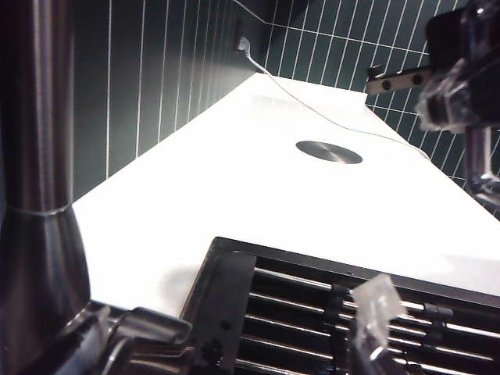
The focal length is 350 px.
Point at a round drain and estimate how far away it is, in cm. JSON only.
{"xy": [325, 151], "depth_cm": 89.0}
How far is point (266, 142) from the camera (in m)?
0.875
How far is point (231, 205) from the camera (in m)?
0.516
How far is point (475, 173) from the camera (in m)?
0.147
